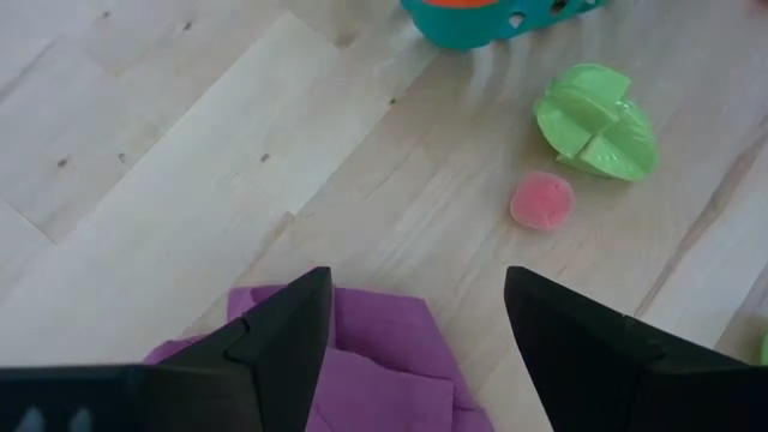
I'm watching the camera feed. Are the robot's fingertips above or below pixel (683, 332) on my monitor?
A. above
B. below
A

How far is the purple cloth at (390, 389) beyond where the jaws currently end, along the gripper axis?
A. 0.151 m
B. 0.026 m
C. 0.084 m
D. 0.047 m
D

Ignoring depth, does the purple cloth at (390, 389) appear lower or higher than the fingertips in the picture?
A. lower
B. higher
A

